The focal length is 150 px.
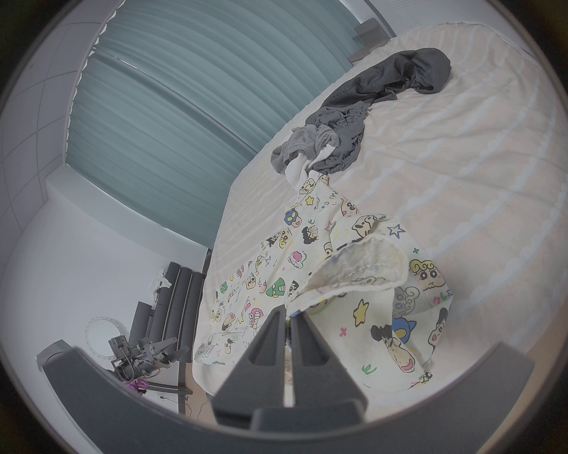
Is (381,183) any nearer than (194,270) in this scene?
Yes

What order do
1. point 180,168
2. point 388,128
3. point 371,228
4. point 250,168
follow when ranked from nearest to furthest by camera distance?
point 371,228 → point 388,128 → point 250,168 → point 180,168

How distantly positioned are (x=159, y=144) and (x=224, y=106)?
79.0cm

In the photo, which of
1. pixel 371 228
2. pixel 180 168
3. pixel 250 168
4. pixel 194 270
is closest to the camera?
pixel 371 228

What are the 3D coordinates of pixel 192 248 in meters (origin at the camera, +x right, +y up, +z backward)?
(-1.379, -0.321, -2.094)

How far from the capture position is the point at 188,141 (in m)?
1.233

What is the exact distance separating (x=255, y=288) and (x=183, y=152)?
5.310 feet

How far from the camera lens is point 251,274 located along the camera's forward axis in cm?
39.8

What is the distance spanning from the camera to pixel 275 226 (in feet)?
1.445

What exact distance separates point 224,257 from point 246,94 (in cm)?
131.9

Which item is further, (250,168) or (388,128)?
(250,168)

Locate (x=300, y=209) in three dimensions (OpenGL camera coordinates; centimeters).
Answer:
(4.0, 4.2, -36.4)

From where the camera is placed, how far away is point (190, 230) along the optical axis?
2037mm

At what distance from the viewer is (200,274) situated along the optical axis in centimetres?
195.8

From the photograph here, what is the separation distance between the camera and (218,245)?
31.20 inches

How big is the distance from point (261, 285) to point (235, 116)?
142.8cm

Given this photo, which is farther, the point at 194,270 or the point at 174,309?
the point at 194,270

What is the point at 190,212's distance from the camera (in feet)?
6.014

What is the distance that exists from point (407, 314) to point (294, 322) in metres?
0.154

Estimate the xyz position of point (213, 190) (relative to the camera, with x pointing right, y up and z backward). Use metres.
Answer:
(-0.834, 0.428, -1.678)

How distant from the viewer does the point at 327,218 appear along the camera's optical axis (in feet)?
0.878

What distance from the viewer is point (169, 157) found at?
129.8 cm

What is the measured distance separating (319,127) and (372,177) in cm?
21.3
